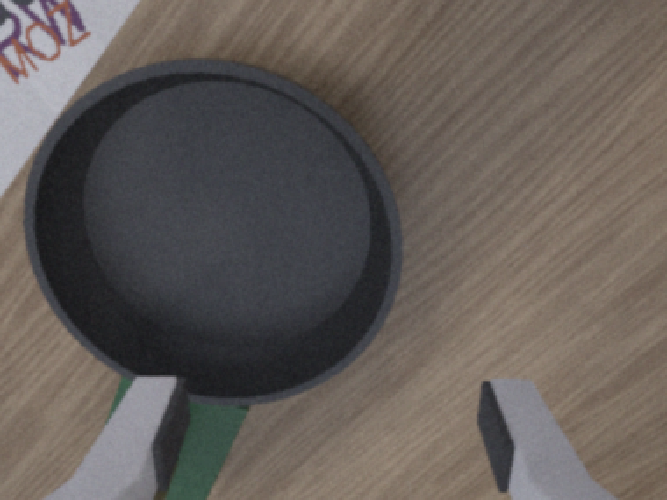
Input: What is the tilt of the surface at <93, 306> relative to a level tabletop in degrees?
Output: 73°.
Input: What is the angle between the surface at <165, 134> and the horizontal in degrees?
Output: 0°.
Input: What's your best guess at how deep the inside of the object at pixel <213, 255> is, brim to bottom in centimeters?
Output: 2.4 centimetres.
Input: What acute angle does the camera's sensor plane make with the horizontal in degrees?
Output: 25°.
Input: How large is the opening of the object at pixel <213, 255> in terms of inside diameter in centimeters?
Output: 12.1 centimetres.
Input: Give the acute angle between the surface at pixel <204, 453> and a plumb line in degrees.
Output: 90°.
